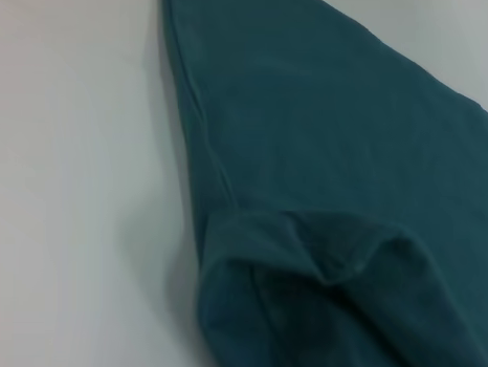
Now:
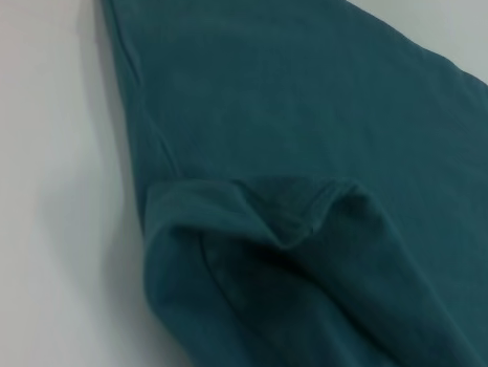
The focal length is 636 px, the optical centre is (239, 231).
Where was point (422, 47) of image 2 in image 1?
[451, 89]
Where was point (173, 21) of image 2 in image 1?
[228, 60]
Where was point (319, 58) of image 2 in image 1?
[357, 97]
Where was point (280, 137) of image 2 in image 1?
[322, 172]
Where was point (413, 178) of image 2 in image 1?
[443, 215]
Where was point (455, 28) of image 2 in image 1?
[481, 72]
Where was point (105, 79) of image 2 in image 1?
[169, 112]
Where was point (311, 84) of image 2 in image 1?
[350, 122]
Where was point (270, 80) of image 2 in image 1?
[313, 117]
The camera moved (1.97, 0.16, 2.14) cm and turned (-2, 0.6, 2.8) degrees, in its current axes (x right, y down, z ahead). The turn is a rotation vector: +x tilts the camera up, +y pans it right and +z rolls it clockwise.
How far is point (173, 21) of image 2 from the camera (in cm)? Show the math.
Match in image 1: (228, 60)
Lens distortion: small
With the camera's turn undone = (228, 60) rotated by (2, -0.6, -2.8) degrees = (212, 37)
Disparity in x = 212 − 173 = 39 px
Pixels from centre = 212 − 239 = -27 px
Depth = (focal length × move right − pixels from centre × move ahead) ÷ disparity = (636 × 1.97 − (-27) × 2.14) ÷ 39 = (1252.92 − (-57.78)) ÷ 39 = 1310.7 ÷ 39 = 33.6 cm
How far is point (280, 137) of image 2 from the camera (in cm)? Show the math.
Match in image 1: (322, 172)
Lens distortion: small
With the camera's turn undone = (322, 172) rotated by (2, -0.6, -2.8) degrees = (312, 146)
Disparity in x = 312 − 280 = 32 px
Pixels from centre = 312 − 239 = 73 px
Depth = (focal length × move right − pixels from centre × move ahead) ÷ disparity = (636 × 1.97 − 73 × 2.14) ÷ 32 = (1252.92 − 156.22) ÷ 32 = 1096.7 ÷ 32 = 34.3 cm
